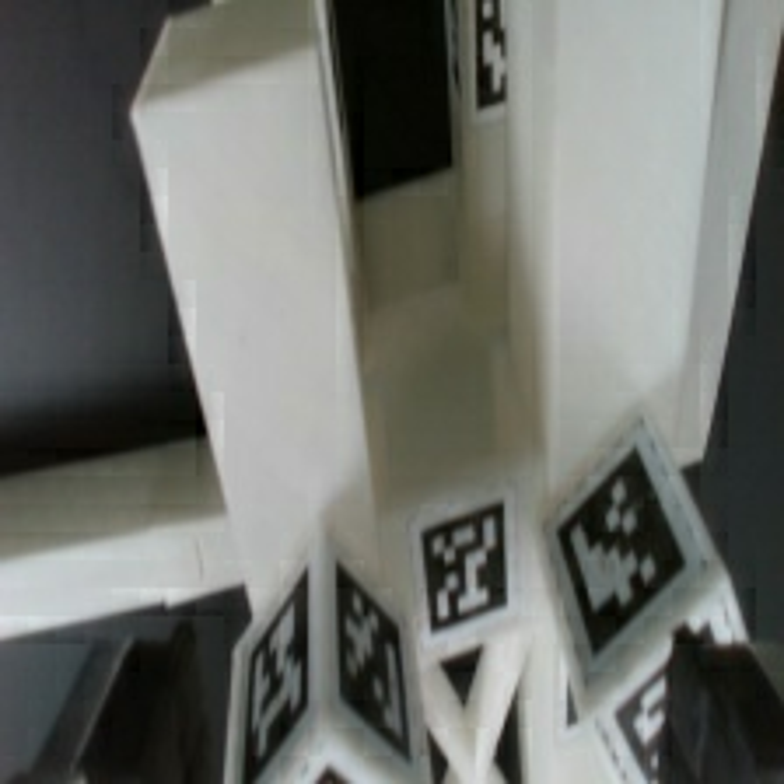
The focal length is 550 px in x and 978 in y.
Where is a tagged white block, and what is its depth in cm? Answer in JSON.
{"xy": [323, 691], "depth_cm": 10.2}
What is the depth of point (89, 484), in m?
0.215
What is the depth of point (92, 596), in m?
0.206
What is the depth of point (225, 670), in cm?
26.8
